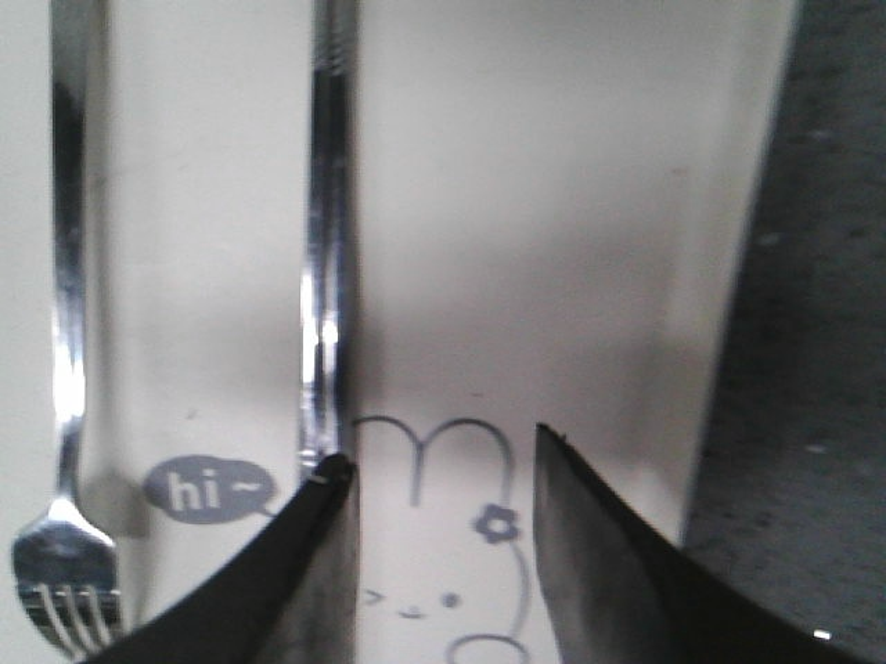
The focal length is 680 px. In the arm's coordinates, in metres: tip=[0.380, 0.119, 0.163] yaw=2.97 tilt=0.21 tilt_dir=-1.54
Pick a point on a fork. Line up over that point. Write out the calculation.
Fork: pixel (62, 556)
Going straight down, the gripper lands at: (462, 418)
Error right in the picture ≈ -0.089 m
Error up in the picture ≈ -0.025 m
Picture right, in the arm's axes = (cos(yaw), sin(yaw)) = (cos(2.97), sin(2.97)) = (-0.985, 0.171)
Picture up, in the arm's axes = (-sin(yaw), cos(yaw)) = (-0.171, -0.985)
Move = error right × picture right + error up × picture up = -0.089 × (-0.985, 0.171) + (-0.025) × (-0.171, -0.985) = (0.092, 0.009) m
Target = tip + move = (0.380, 0.119) + (0.092, 0.009) = (0.472, 0.128) m
Distance to move = √(0.092² + 0.009²) = 0.092 m
Lined up already (within 0.02 m)? 0.092 ≥ 0.02, so no
